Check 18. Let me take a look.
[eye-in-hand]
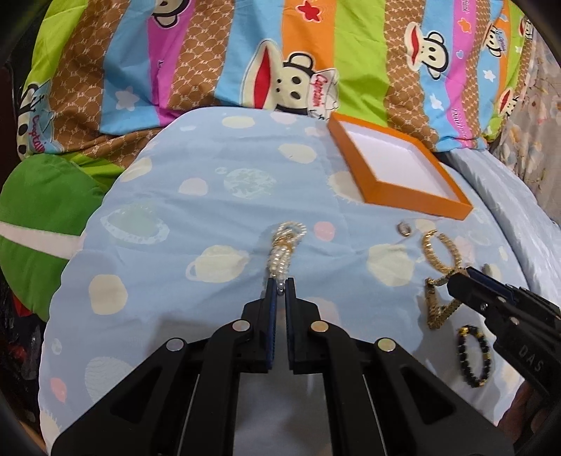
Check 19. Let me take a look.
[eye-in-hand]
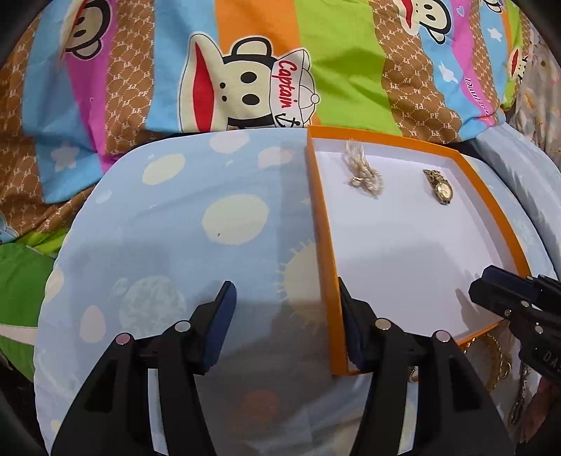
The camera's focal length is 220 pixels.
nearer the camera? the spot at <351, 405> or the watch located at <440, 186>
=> The spot at <351, 405>
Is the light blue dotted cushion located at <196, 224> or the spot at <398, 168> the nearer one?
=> The light blue dotted cushion located at <196, 224>
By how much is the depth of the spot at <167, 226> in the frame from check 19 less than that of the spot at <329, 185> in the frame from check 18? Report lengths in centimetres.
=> 7.7 centimetres
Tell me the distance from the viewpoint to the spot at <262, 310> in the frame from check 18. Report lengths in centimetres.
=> Approximately 9.0 centimetres
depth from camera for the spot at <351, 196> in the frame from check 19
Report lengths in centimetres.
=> Approximately 17.6 centimetres
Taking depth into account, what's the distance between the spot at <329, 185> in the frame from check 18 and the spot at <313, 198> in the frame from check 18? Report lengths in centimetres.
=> Approximately 3.5 centimetres
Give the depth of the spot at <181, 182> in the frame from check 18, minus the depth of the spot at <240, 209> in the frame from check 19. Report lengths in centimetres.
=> 2.8 centimetres
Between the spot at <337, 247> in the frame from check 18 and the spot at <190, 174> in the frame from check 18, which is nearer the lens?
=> The spot at <337, 247> in the frame from check 18
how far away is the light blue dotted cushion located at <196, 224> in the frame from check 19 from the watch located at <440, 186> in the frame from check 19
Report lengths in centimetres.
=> Approximately 23.8 centimetres
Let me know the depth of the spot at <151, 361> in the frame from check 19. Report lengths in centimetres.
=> Approximately 6.2 centimetres
